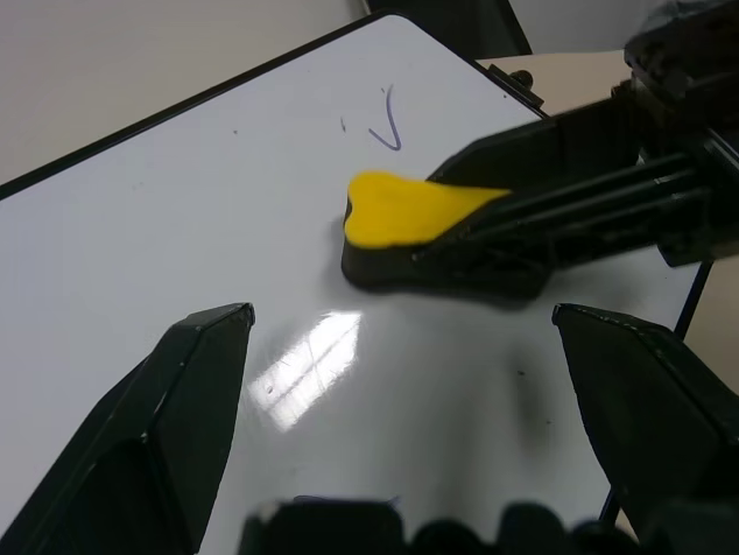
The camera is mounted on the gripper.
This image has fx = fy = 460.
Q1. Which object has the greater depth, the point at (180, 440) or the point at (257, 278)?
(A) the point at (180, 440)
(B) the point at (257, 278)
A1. (B)

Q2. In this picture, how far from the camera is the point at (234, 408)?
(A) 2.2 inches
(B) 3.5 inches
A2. (B)

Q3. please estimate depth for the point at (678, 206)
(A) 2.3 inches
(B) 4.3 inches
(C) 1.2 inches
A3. (B)

